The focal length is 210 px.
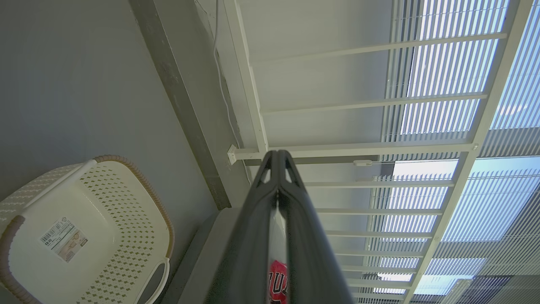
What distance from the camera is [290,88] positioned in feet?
3.308

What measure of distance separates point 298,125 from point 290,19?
499 mm

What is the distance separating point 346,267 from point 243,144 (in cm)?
110.0

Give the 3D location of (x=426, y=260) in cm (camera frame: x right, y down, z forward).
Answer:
(89.2, 65.7, 111.4)

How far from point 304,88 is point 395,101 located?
1.349 ft

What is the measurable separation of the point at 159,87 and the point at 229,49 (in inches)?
16.72

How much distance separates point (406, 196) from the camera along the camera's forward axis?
3.227ft

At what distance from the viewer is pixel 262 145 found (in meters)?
0.904

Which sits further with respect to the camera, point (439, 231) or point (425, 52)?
point (439, 231)

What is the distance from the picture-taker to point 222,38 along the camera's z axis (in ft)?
3.018

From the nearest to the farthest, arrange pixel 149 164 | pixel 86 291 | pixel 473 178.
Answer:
1. pixel 86 291
2. pixel 149 164
3. pixel 473 178

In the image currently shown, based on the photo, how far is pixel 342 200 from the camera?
3.862ft

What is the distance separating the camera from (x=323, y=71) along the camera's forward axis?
37.00 inches

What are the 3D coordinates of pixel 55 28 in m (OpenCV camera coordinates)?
(-0.418, -0.228, 0.374)

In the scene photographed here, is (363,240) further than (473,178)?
Yes

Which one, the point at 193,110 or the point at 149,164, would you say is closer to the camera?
the point at 149,164

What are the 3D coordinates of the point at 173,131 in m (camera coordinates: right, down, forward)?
(-0.329, -0.044, 0.700)

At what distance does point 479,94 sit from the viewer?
653 mm

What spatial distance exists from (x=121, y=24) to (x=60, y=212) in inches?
18.50

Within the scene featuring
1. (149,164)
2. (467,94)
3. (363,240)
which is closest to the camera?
(149,164)

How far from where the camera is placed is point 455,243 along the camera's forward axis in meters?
1.191

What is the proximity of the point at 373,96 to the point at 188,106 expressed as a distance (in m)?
0.811

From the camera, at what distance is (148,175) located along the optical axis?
58.9 cm
